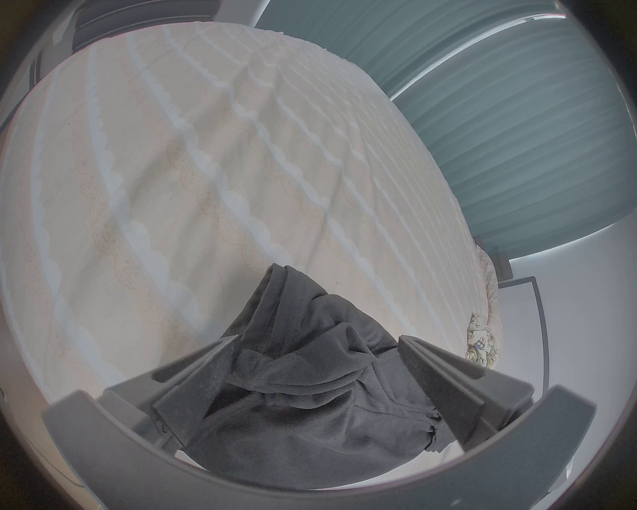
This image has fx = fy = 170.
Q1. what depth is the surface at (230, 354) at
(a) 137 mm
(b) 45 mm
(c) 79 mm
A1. c

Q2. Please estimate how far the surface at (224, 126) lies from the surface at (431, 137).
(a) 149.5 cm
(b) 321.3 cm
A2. a

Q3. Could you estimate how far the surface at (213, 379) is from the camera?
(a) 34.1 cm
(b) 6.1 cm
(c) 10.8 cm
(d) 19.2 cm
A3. b

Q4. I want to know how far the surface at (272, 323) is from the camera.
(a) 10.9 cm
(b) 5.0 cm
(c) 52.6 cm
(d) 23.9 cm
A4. a

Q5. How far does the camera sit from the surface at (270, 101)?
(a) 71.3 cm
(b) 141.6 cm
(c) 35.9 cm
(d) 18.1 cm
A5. d

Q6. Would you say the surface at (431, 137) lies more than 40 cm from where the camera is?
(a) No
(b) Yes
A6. b

